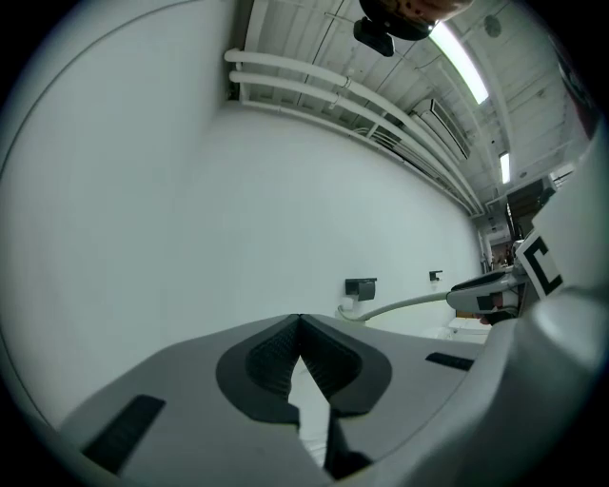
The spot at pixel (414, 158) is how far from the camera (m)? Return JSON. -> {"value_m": 1.593}
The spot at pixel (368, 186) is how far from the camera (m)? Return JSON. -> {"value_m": 1.186}
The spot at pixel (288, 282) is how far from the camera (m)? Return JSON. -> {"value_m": 0.744}
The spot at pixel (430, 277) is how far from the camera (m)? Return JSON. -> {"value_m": 1.197}
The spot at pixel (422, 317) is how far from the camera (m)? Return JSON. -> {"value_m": 1.020}
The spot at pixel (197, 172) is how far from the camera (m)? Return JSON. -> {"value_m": 0.715}
